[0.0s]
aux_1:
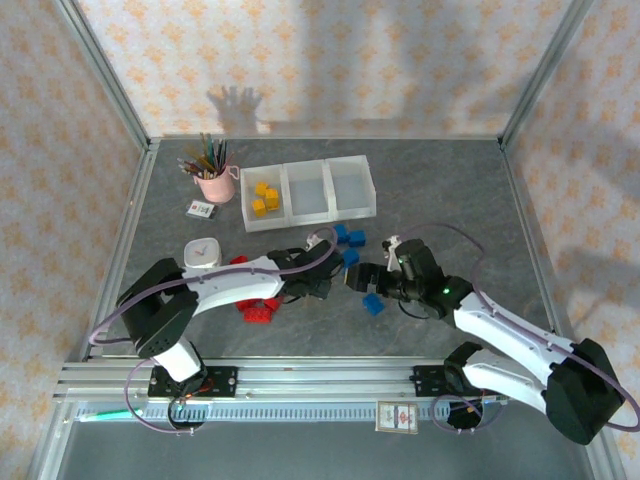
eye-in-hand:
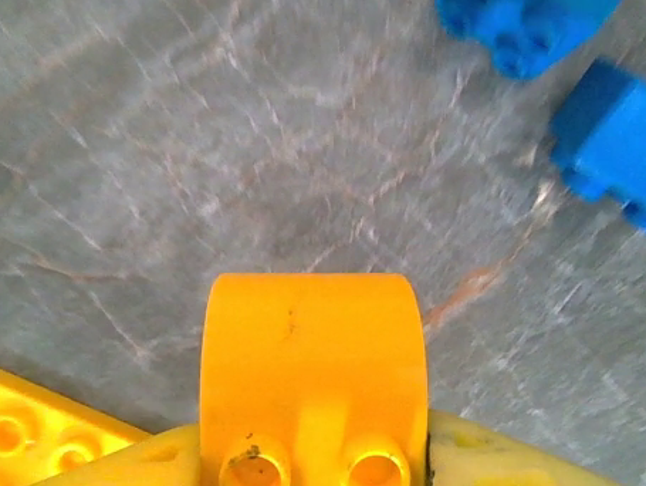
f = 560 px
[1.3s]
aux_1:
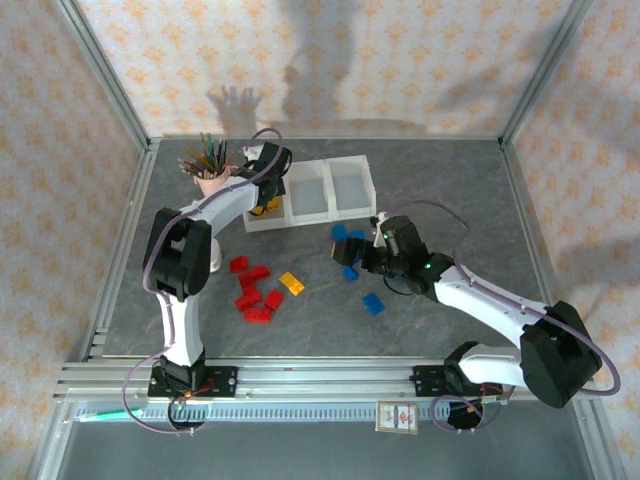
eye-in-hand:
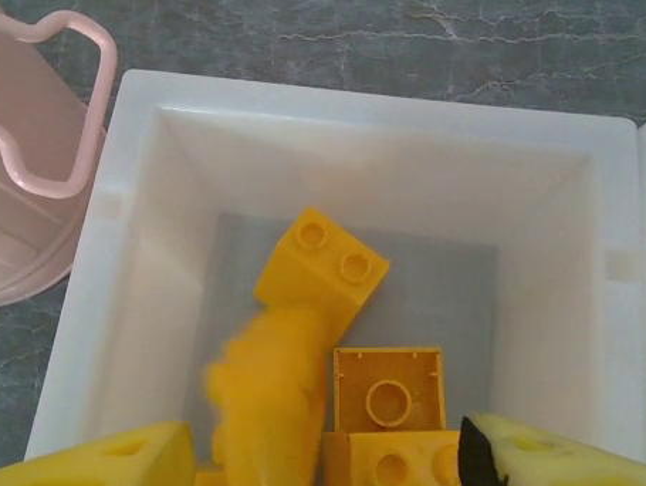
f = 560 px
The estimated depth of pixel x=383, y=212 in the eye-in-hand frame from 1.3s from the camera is 18 centimeters.
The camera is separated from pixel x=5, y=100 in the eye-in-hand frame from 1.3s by 13 centimeters.
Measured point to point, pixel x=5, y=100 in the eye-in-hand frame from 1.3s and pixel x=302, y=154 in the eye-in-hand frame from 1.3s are 7 centimeters apart.
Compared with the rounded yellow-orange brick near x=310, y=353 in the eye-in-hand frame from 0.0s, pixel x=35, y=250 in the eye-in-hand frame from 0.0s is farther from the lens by 6 centimeters.
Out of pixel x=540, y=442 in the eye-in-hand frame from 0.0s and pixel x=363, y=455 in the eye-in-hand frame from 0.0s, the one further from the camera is pixel x=540, y=442 in the eye-in-hand frame from 0.0s.
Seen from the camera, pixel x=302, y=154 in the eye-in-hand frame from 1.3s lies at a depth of 14 centimeters.
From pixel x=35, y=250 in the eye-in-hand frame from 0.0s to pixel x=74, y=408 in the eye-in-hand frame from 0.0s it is 4 centimeters.
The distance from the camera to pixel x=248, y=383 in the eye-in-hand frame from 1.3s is 15 centimeters.
